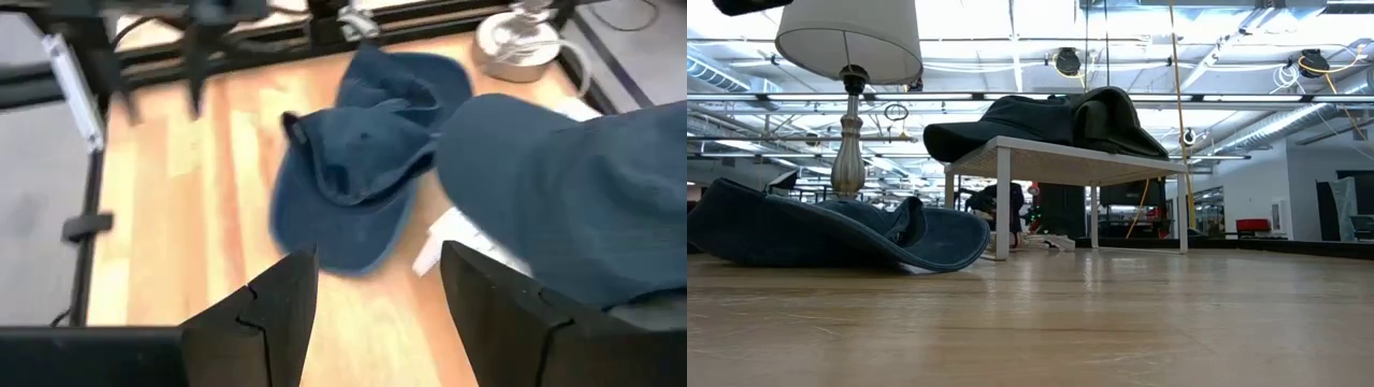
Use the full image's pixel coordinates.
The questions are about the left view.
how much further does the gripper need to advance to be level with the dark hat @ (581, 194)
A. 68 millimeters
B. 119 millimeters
B

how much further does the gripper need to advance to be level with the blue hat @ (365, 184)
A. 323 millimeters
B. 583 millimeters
A

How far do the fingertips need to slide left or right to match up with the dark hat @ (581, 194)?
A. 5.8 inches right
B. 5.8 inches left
A

